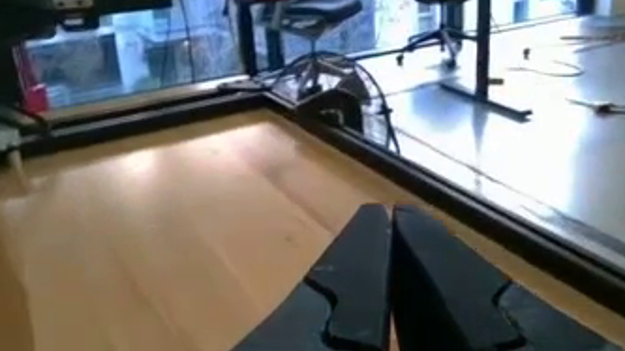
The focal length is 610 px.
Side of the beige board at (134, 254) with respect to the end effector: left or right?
Left.
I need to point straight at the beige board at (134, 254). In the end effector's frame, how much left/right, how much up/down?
Left: 0.17 m; down: 0.21 m.
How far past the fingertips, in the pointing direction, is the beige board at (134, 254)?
0.32 m.
